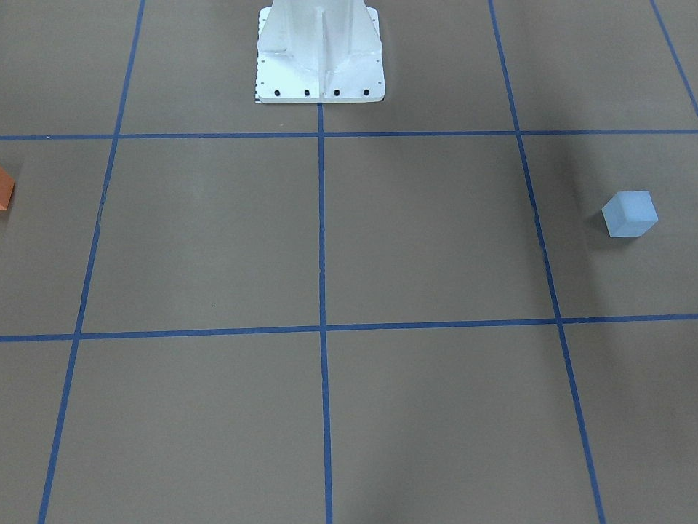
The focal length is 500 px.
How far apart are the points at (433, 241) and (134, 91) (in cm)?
67.3
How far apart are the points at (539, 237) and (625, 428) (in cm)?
34.6
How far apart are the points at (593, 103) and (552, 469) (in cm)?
74.9
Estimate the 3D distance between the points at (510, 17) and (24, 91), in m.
1.053
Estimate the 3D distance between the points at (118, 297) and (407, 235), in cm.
50.9
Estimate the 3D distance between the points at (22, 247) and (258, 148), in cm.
44.6
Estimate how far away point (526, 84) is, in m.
1.076
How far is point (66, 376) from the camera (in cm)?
78.1
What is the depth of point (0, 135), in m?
0.962
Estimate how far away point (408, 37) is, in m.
1.118
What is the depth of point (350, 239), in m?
0.900
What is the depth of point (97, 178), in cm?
92.7
